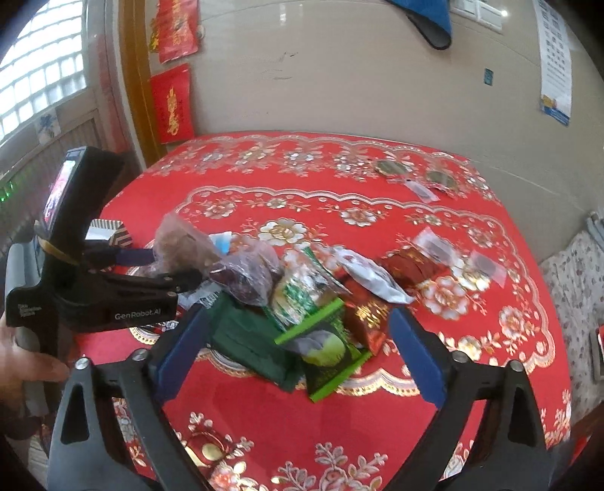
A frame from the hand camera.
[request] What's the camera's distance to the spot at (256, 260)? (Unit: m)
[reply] 0.198 m
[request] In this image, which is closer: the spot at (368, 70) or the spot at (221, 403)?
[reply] The spot at (221, 403)
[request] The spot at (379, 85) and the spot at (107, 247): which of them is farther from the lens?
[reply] The spot at (379, 85)
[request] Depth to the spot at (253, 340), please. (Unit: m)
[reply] 0.175 m
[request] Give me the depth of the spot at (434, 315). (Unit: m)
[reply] 0.201 m
